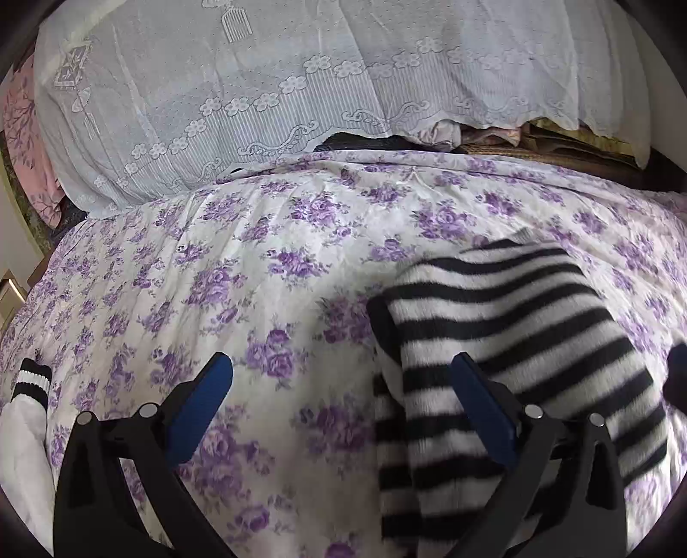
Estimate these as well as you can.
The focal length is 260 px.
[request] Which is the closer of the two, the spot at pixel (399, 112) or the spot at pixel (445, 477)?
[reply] The spot at pixel (445, 477).
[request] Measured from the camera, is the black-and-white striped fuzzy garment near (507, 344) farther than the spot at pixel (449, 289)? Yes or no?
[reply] No.
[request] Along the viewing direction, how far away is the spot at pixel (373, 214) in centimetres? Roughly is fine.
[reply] 32 centimeters.
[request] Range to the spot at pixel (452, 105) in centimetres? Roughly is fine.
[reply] 39 centimeters.
